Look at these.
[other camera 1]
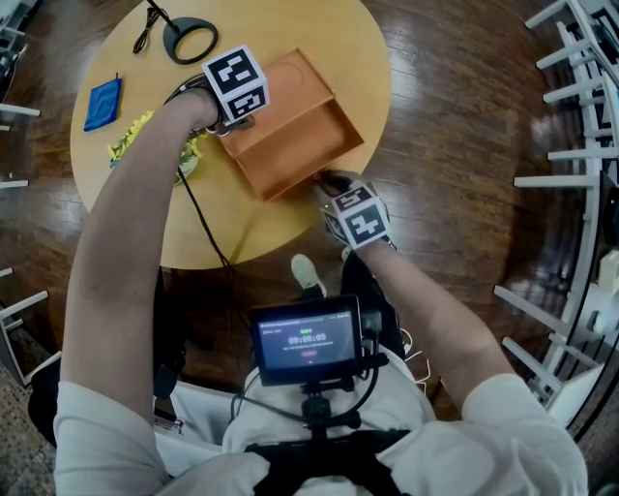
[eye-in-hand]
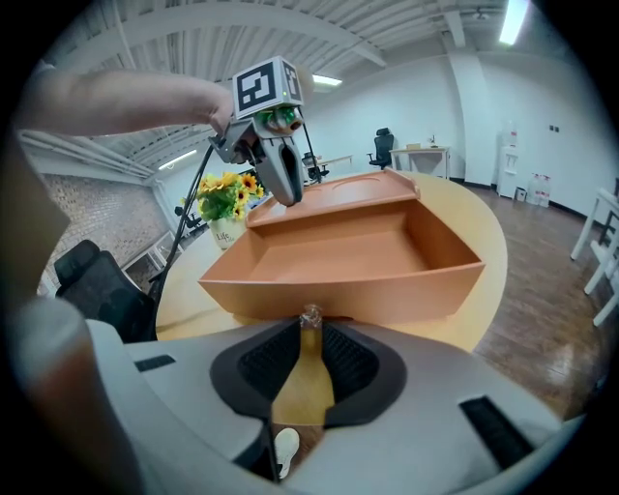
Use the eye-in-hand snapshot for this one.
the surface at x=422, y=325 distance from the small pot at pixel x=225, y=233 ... 38 cm
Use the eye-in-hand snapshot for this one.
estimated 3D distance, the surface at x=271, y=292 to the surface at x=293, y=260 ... 10 cm
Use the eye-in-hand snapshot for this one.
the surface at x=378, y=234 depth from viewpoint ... 21 cm
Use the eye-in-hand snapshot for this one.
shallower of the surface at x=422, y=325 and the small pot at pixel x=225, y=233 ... the surface at x=422, y=325
